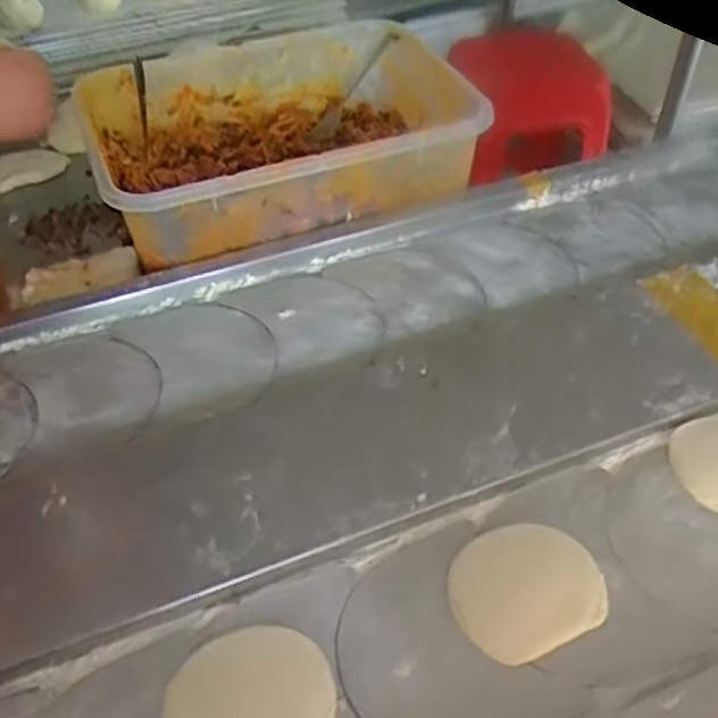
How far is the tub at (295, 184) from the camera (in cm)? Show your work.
Edge pixels: (97, 190), (485, 95)
Real span: about 42.5 cm
Span in pixels = sqrt((485 - 97)^2 + (190 - 95)^2) = 399 px
Focal length: about 740 px
Distance from the camera = focal length * real span / span in pixels = 740 * 42.5 / 399 = 78.8 cm
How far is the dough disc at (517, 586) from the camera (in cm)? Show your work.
Edge pixels: (458, 626), (591, 555)
Real span: about 9.8 cm
Span in pixels = sqrt((591 - 458)^2 + (626 - 555)^2) = 151 px
Distance from the camera = focal length * real span / span in pixels = 740 * 9.8 / 151 = 48.0 cm
